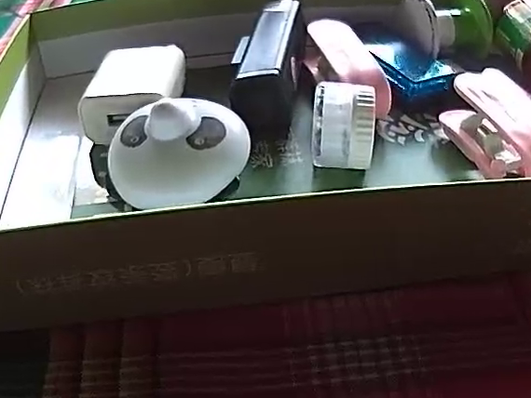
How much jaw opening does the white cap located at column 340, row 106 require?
Around 1.9 cm across.

